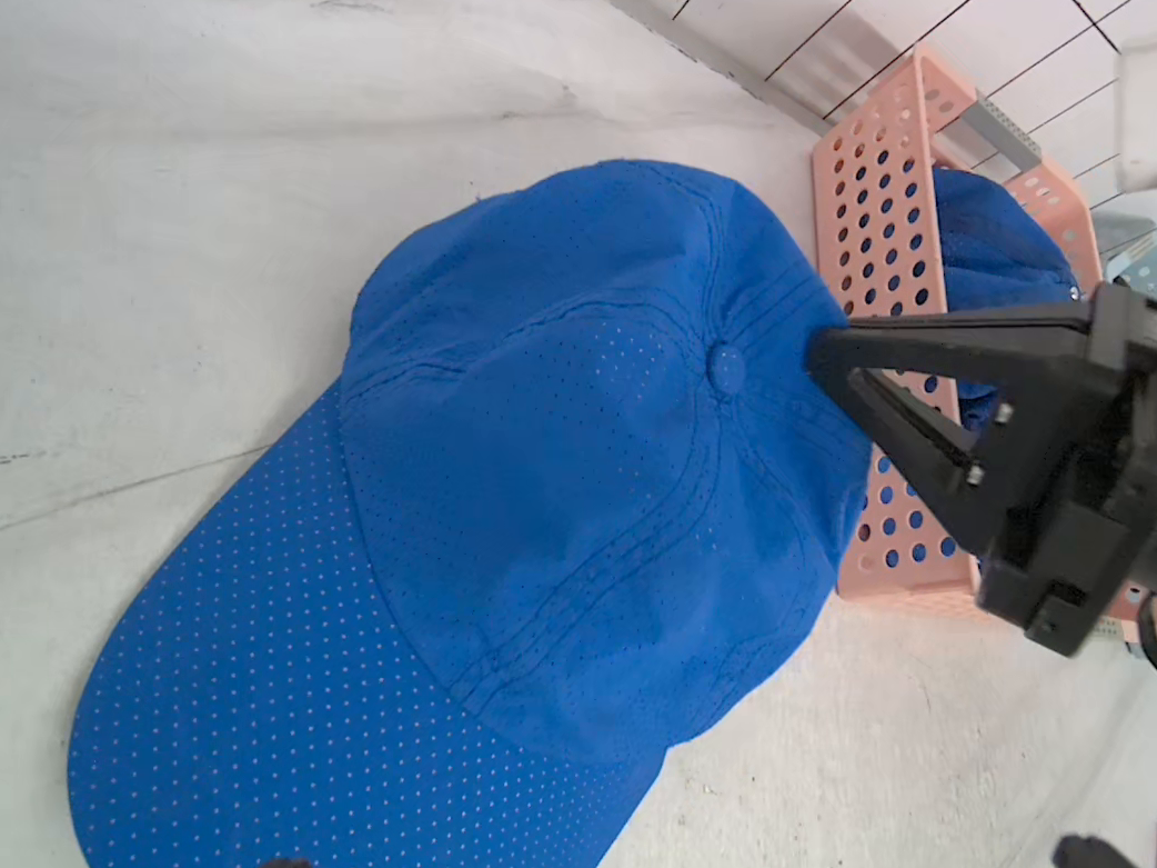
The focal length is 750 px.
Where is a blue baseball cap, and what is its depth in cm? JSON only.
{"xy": [352, 730], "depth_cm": 21.7}
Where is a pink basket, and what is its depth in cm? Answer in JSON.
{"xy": [877, 245], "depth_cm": 40.3}
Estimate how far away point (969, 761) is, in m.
0.43
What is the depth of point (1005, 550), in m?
0.18
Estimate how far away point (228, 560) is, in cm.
21.3
